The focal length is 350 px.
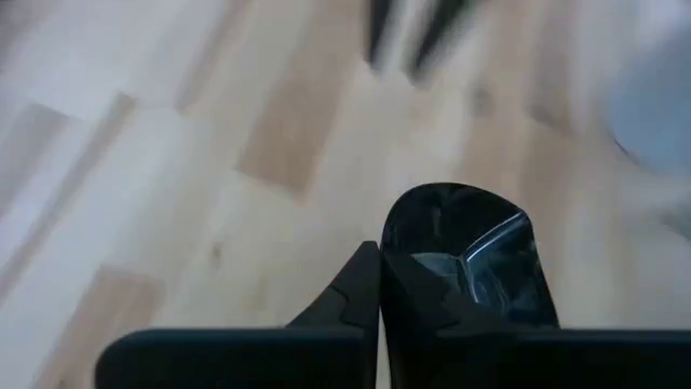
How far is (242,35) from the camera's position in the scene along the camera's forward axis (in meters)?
0.248

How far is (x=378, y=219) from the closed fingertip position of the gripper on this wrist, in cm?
10.4

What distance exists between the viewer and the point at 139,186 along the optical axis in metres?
0.204

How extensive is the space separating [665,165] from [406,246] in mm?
234

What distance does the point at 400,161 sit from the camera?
0.746 ft

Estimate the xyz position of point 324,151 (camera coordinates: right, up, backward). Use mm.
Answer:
(-14, 30, -224)

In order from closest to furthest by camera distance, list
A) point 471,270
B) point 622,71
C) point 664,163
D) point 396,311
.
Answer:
1. point 396,311
2. point 471,270
3. point 664,163
4. point 622,71

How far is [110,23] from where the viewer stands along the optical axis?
240 mm

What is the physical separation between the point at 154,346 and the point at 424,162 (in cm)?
21.0

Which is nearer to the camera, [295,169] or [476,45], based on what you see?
[295,169]

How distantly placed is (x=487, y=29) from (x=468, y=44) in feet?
0.083

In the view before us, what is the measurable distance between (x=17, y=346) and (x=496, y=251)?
0.229 metres

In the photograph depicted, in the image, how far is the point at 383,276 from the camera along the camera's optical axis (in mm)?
86

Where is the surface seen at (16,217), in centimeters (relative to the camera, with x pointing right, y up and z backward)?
(-18.1, -1.0, -19.1)

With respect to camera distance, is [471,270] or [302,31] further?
[302,31]

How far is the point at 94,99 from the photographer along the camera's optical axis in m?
0.219

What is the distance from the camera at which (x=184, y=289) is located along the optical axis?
0.188m

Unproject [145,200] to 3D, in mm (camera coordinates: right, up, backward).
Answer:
(-117, -1, -202)

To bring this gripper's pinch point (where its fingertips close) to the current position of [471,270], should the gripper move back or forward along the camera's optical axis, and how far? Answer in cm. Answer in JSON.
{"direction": "forward", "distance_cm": 2.4}

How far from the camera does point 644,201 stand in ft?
0.776

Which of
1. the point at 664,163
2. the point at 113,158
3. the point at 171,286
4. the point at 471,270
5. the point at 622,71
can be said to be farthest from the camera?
the point at 622,71

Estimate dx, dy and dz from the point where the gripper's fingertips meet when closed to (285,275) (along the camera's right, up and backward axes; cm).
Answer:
(-4.5, -2.4, -8.7)

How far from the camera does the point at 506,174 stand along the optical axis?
233 mm

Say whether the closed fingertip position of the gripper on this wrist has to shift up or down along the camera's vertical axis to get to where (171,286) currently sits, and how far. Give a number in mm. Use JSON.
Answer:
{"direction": "down", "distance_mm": 29}

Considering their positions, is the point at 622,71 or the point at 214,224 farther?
the point at 622,71

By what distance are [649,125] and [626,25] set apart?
0.112 metres

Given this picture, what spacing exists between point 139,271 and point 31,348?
5.8 centimetres
